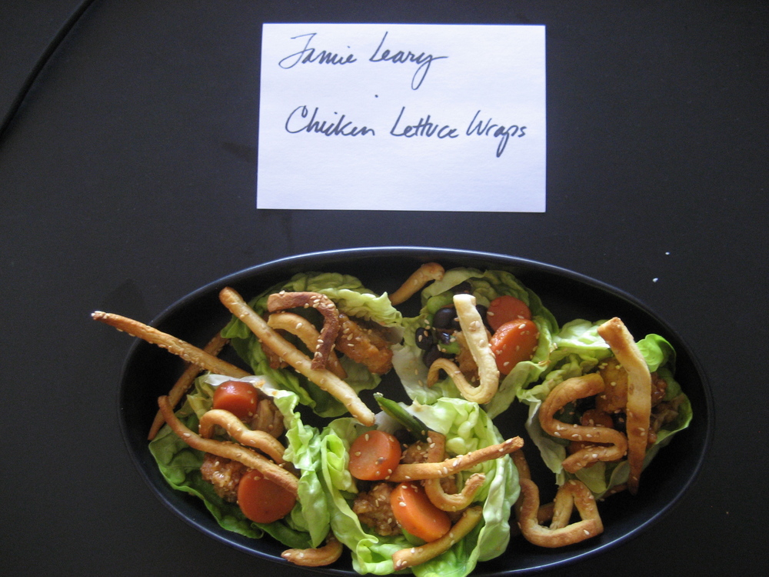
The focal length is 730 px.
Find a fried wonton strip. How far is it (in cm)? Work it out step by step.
Position in the image: (634, 394)
Endpoints: (618, 318), (637, 491)
Size in the image = √((637 − 618)² + (491 − 318)²) = 174 px
Physical size ≈ 7.9 cm
Distance = focal length × physical size ÷ size in the image = 730 × 7.9 ÷ 174 = 33.1 cm
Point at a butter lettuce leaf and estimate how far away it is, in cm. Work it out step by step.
Position in the image: (229, 513)
Endpoints: (166, 425), (329, 521)
Size in the image = √((329 − 166)² + (521 − 425)²) = 189 px
Physical size ≈ 9.3 cm
Distance = focal length × physical size ÷ size in the image = 730 × 9.3 ÷ 189 = 35.9 cm
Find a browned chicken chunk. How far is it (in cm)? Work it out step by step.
Position in the image: (377, 509)
Endpoints: (368, 491), (388, 534)
Size in the image = √((388 − 368)² + (534 − 491)²) = 47 px
Physical size ≈ 2.3 cm
Distance = focal length × physical size ÷ size in the image = 730 × 2.3 ÷ 47 = 35.7 cm
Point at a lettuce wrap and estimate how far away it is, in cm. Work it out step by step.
Position in the image: (346, 305)
Endpoints: (252, 369), (387, 298)
Size in the image = √((387 − 252)² + (369 − 298)²) = 153 px
Physical size ≈ 7.6 cm
Distance = focal length × physical size ÷ size in the image = 730 × 7.6 ÷ 153 = 36.3 cm
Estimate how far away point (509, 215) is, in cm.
38.9
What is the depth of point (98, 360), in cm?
39.5
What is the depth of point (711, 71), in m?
0.393
